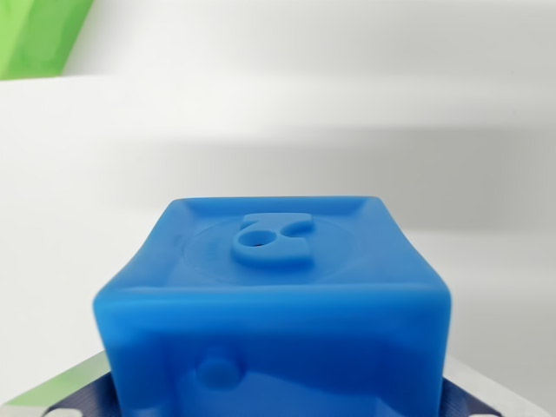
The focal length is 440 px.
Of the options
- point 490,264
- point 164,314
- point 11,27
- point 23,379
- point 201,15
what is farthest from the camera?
point 23,379

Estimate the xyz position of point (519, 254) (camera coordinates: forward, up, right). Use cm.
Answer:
(25.6, -2.6, 13.5)

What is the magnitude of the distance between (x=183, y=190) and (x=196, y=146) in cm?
2.6

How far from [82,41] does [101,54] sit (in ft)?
0.04

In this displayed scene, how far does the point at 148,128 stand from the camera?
0.770 feet

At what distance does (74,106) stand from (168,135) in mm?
50

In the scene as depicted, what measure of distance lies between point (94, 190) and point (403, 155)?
0.17 metres

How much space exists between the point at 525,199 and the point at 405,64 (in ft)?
0.33

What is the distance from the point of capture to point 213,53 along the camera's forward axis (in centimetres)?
22.4

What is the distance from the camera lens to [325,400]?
7.5 cm

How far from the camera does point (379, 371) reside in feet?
0.24

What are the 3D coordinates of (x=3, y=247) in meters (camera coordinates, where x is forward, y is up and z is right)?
(0.255, -0.021, -0.162)

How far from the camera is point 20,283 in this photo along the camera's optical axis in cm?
26.2

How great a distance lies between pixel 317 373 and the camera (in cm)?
7.2

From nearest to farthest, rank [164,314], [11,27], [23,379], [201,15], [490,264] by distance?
[164,314], [11,27], [201,15], [490,264], [23,379]

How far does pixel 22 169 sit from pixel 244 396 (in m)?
0.22

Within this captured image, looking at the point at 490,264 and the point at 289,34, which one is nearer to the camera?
the point at 289,34

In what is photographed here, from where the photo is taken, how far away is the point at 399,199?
0.25 meters

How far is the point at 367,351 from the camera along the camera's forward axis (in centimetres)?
7.1

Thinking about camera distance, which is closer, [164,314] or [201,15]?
[164,314]

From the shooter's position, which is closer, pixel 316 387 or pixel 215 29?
pixel 316 387

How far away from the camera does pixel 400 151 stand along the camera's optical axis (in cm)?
23.9

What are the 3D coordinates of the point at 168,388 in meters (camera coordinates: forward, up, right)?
(0.073, -0.030, -0.019)
